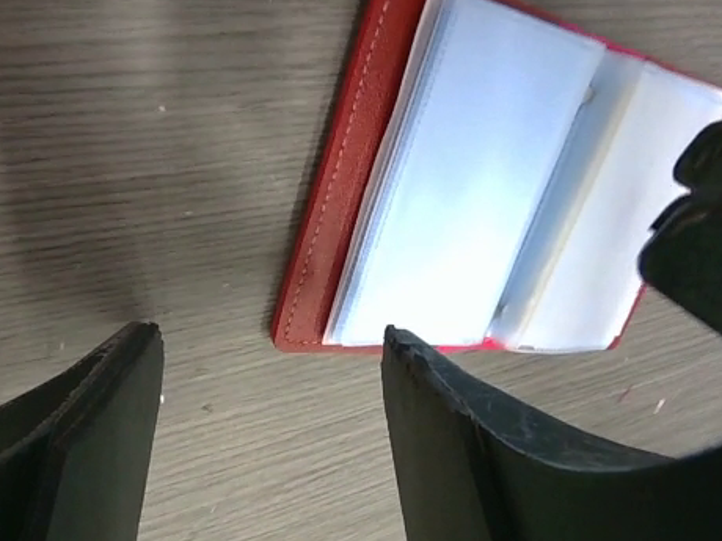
From the wrist camera, does the red cover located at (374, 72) show up left or right of the gripper? Answer in a sentence. Relative to the end effector, the red cover falls on the right.
1 in forward along the gripper axis — would that still leave it short of the red cover? Write 1 for yes and 0 for no. 1
